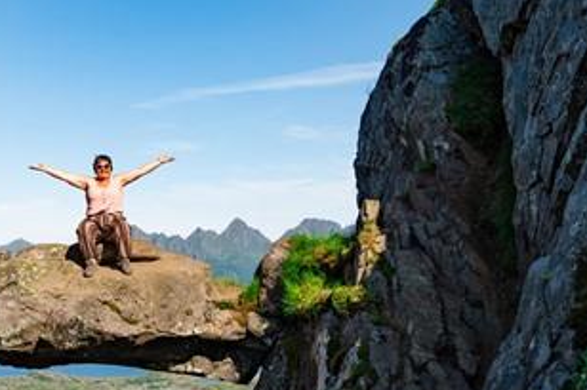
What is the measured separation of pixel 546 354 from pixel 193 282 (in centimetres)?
1287

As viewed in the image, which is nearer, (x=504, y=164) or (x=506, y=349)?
(x=506, y=349)

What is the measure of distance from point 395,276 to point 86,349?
8.21 meters

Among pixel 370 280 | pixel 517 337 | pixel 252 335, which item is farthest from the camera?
pixel 252 335

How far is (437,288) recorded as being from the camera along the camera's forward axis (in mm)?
15919

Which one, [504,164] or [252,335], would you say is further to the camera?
[252,335]

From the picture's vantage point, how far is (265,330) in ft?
68.3

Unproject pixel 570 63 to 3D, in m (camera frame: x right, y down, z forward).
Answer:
(4.41, -2.11, 12.53)

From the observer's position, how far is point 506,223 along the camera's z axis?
15.4 m

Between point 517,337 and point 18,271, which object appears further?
point 18,271

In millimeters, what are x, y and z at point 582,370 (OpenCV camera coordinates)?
(3032, 1838, 8424)

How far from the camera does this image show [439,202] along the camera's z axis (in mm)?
16832

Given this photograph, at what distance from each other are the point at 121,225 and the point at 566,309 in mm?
13614

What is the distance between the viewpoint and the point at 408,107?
18302 millimetres

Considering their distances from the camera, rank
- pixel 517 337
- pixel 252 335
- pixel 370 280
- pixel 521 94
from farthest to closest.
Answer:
pixel 252 335 > pixel 370 280 > pixel 521 94 > pixel 517 337

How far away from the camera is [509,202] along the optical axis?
15.5 meters

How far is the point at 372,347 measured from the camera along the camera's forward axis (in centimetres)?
1622

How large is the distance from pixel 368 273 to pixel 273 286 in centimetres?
420

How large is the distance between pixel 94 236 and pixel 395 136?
838cm

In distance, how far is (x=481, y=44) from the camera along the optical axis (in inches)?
717

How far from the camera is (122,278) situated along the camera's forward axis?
20.5m

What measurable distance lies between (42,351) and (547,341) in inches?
522

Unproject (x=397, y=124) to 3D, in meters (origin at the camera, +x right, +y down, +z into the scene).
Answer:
(2.49, -1.73, 18.87)
